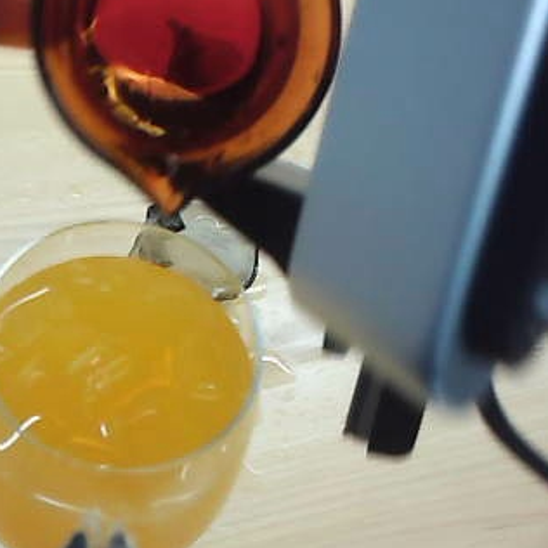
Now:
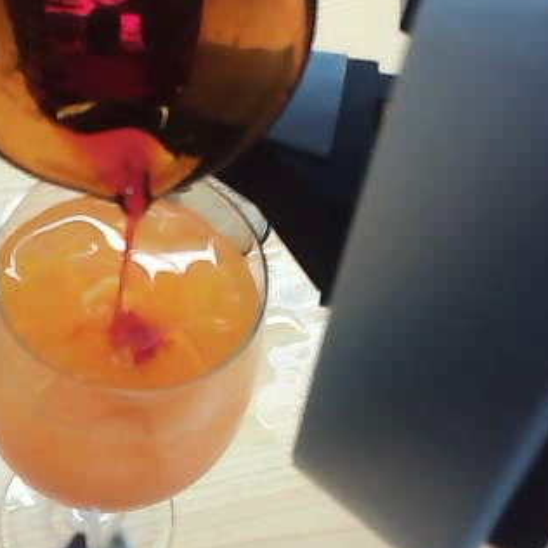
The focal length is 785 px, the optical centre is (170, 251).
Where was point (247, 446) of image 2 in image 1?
[233, 493]
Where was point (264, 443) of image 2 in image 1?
[250, 489]
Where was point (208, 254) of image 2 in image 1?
moved
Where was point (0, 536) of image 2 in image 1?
out of view
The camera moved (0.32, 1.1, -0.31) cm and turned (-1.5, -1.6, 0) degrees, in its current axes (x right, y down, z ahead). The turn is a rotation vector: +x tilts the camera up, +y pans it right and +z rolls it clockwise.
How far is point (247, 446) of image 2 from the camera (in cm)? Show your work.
Same point in image 1: (233, 493)
Lens distortion: small
Corrected for the turn = (233, 493) rotated by (1.5, 1.6, 0) degrees = (255, 471)
Shift in y = 471 − 446 = 25 px
Pixels from centre = 471 − 251 = 220 px
Depth = (focal length × move down − pixels from centre × move ahead) / shift = (785 × 1.1 − 220 × (-0.31)) / 25 = (863.5 − (-68.2)) / 25 = 931.7 / 25 = 37.3 cm
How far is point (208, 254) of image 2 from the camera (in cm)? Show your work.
Same point in image 1: it moved, so can't triangulate
Depth by eye ≈ 19.3 cm
